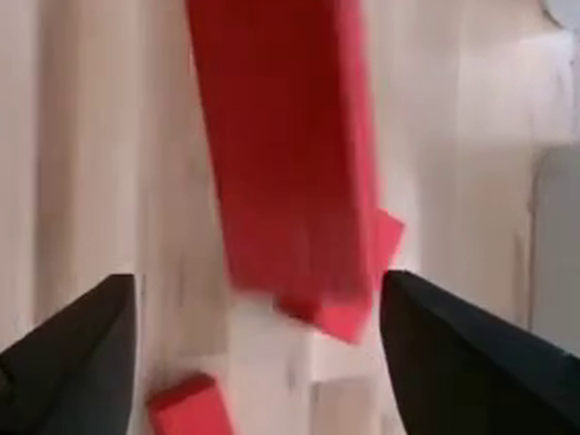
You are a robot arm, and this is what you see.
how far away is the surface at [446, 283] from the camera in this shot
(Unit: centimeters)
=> 37.7 centimetres
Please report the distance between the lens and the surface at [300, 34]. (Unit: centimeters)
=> 12.6 centimetres
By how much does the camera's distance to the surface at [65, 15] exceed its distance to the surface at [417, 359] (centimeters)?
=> 16.4 centimetres
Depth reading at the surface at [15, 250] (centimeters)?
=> 25.5 centimetres
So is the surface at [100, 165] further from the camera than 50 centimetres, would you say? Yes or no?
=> no
